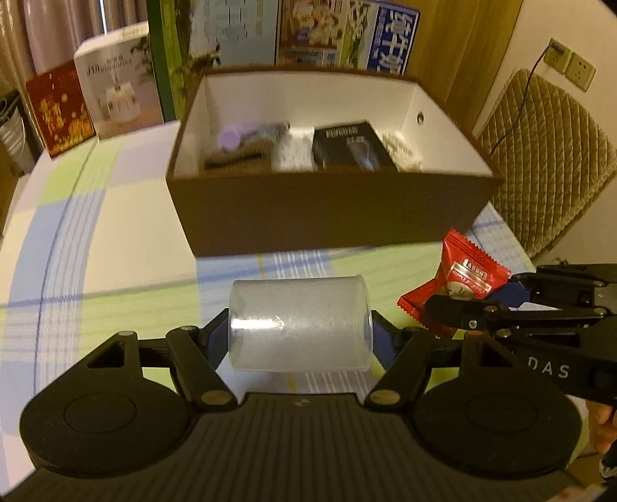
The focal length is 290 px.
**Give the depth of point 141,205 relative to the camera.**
Approximately 0.338 m

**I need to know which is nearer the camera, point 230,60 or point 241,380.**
Point 241,380

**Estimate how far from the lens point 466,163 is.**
Approximately 0.318 m

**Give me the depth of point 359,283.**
Approximately 0.143 m

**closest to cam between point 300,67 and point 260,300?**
Point 260,300

